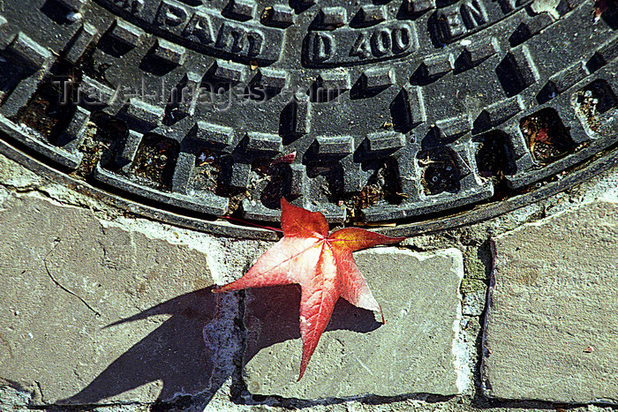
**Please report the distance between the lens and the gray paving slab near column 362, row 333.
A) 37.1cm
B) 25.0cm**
A

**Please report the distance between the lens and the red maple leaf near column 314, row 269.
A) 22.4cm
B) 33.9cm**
B

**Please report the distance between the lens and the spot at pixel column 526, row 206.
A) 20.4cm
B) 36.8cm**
B

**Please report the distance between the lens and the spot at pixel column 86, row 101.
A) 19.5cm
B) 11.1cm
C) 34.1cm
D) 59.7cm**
C

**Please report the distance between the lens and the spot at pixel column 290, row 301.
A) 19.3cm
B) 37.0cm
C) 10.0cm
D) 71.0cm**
B

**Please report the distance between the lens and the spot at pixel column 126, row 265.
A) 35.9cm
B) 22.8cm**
A

